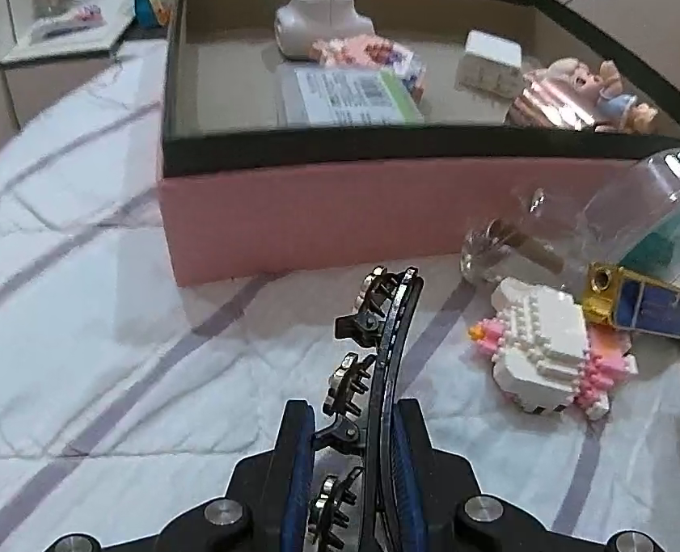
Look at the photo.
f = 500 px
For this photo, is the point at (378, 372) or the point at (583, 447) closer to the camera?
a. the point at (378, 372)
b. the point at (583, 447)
a
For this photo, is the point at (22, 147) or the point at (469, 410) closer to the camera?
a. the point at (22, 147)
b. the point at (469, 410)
b
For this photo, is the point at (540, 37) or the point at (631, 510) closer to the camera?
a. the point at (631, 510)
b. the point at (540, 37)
a
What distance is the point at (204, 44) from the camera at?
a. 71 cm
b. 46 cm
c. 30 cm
c
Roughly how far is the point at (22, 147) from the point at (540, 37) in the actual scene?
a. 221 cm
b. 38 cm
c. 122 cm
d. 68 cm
b
